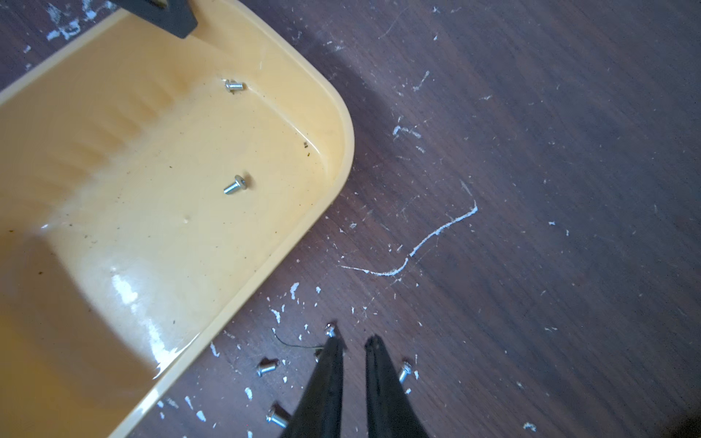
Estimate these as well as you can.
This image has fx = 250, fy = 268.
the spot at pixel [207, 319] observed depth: 0.19 m
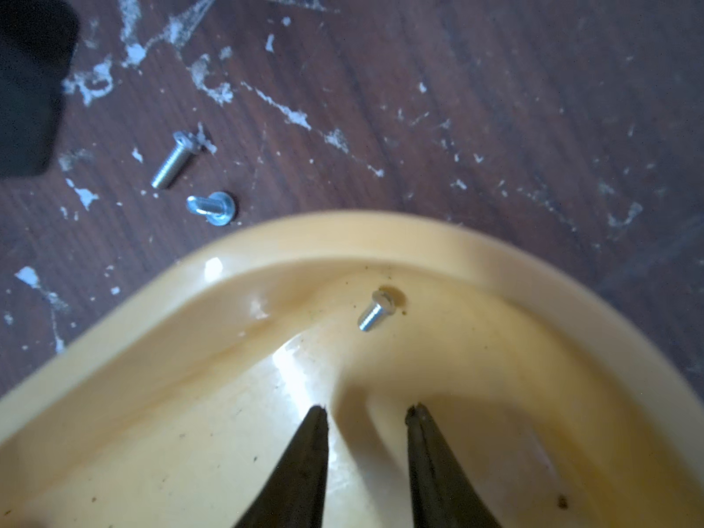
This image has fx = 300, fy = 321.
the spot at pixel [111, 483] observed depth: 0.13 m
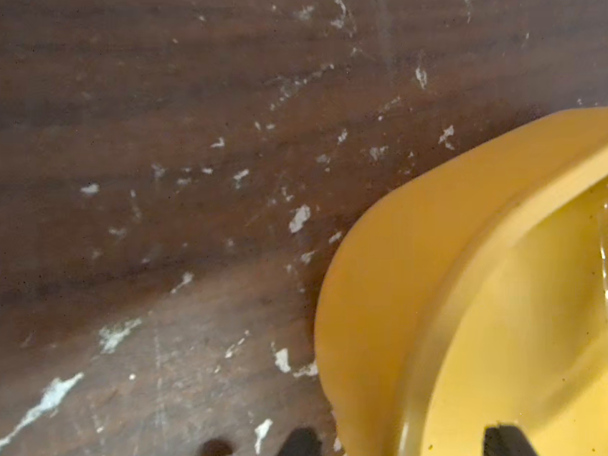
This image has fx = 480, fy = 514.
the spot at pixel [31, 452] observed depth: 0.13 m
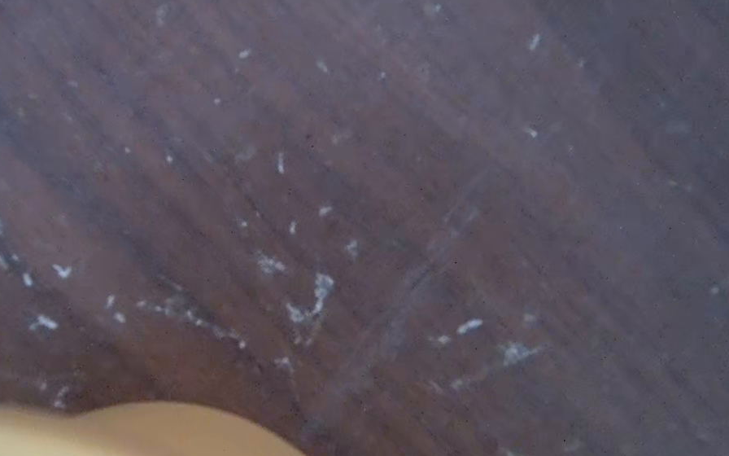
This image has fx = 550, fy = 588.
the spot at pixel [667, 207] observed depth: 0.11 m
